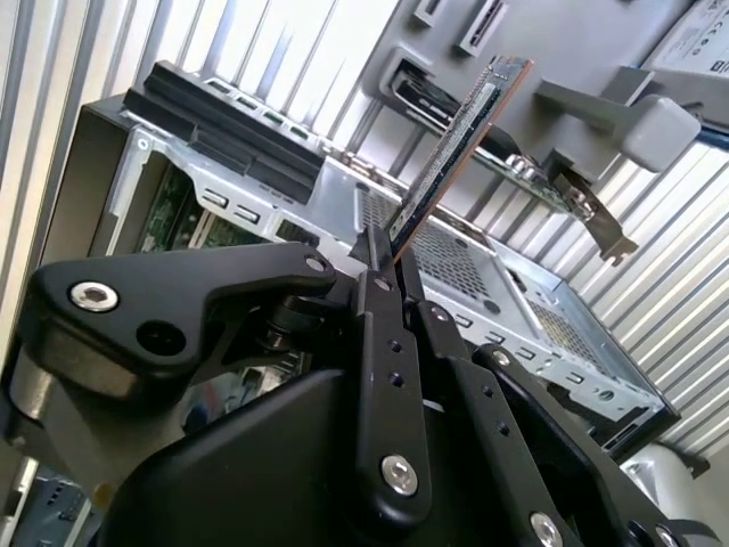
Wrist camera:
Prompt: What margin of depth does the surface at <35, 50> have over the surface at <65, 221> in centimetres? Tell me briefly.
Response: Something like 11.4 centimeters.

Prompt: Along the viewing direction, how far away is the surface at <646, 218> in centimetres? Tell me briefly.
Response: 39.2 centimeters.

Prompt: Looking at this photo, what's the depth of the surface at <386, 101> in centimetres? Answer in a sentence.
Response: That's 33.7 centimeters.

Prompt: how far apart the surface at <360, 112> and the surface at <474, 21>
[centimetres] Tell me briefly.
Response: Looks like 10.0 centimeters.

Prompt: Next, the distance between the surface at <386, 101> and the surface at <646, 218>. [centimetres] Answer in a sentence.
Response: I'd say 25.1 centimeters.

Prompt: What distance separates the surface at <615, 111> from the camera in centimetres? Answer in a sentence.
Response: It's 23.7 centimeters away.

